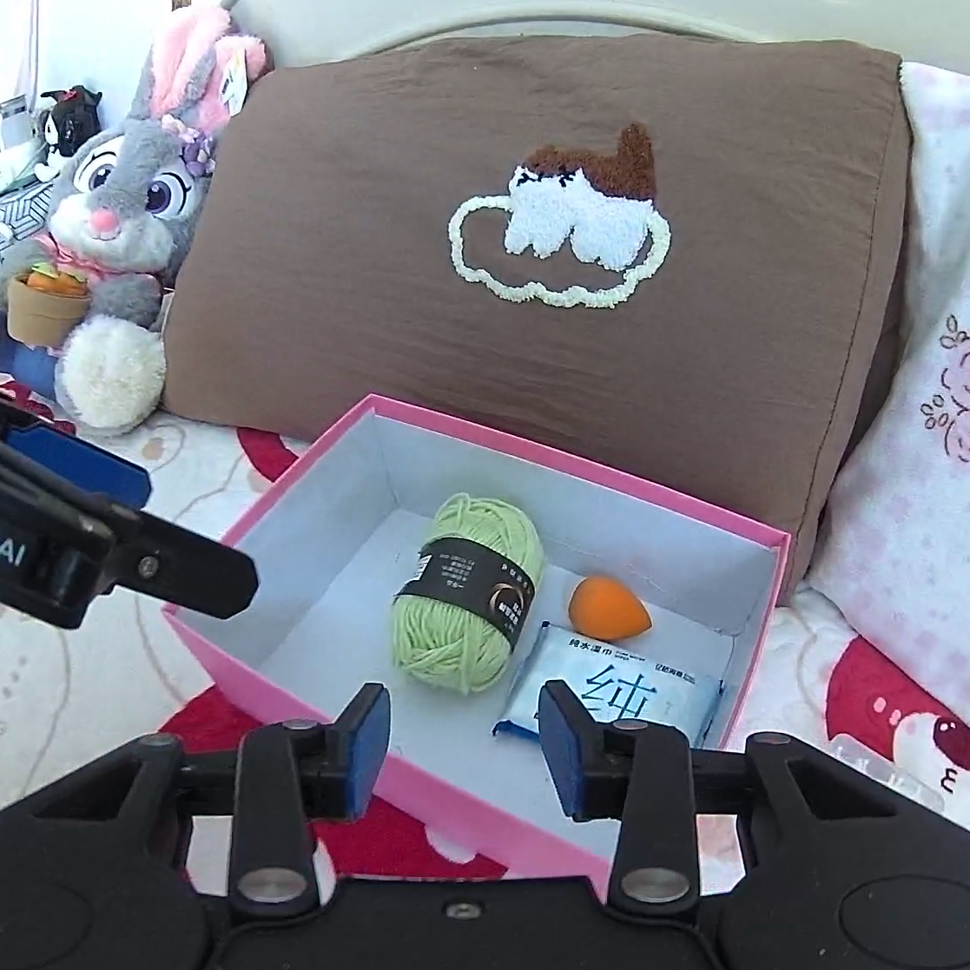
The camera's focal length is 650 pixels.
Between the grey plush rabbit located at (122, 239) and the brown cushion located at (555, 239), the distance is 18.6 inches.
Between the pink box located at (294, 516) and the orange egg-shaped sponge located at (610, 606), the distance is 8.2 inches.
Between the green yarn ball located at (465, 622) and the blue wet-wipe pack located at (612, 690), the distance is 3.9 inches.
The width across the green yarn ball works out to 2.9 inches.
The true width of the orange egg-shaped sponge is 1.5 inches.
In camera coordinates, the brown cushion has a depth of 14.0 inches.
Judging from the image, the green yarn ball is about 4.8 inches long.
